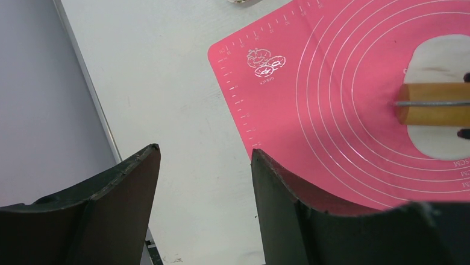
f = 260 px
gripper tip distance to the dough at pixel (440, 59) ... 266 millimeters.
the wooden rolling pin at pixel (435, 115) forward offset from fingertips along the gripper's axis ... 77 millimeters.
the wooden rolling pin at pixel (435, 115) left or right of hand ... Right.
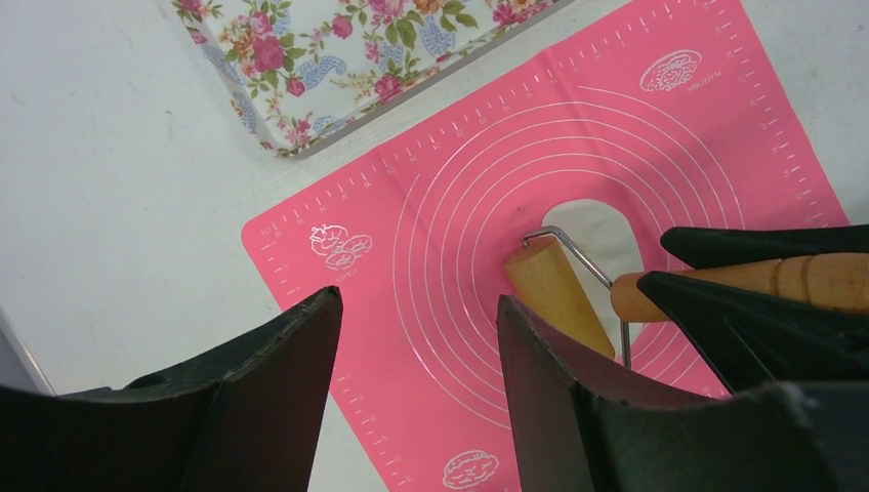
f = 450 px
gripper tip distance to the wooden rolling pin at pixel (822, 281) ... 161 millimeters.
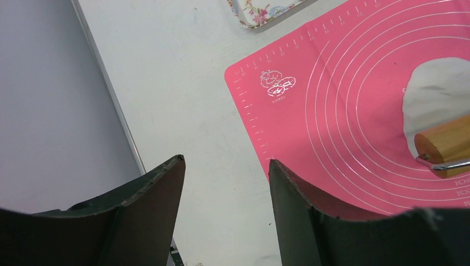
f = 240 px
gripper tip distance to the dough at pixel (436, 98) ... 259 millimeters.
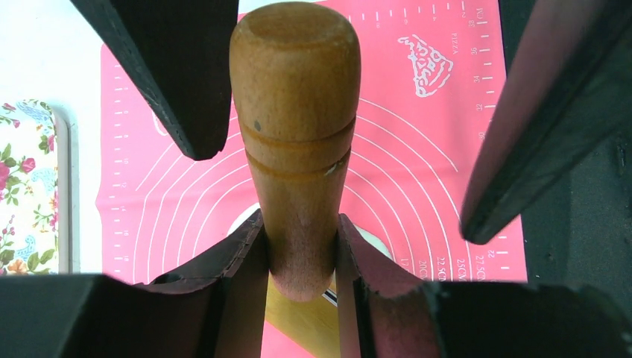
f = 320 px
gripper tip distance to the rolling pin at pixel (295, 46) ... 100 millimeters.
